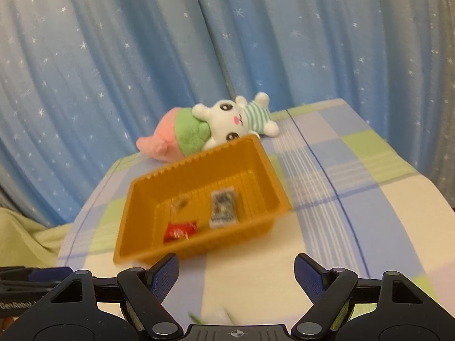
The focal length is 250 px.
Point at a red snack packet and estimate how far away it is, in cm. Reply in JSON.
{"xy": [180, 231], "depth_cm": 38.8}
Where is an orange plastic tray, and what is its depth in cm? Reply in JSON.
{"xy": [139, 201], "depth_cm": 46.1}
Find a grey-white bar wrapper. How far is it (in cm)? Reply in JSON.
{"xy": [223, 206], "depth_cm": 40.7}
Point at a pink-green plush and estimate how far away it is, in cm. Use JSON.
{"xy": [178, 132], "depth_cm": 54.5}
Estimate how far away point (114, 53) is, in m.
0.62
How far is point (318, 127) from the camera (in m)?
0.56
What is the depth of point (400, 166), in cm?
37.4
